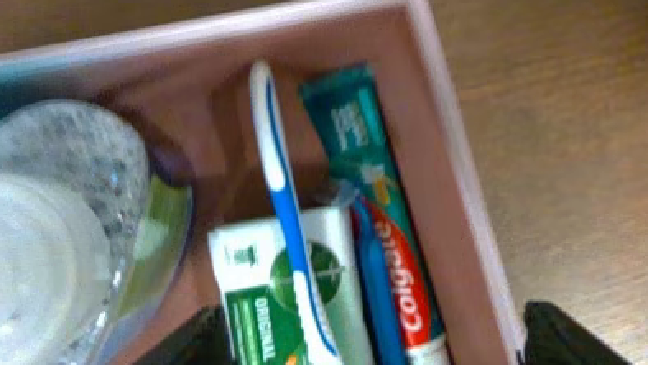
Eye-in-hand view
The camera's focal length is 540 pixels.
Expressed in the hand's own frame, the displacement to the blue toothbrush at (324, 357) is 22 mm to the left, 92 mm down and 77 mm forward.
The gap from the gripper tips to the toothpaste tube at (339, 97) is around 161 mm.
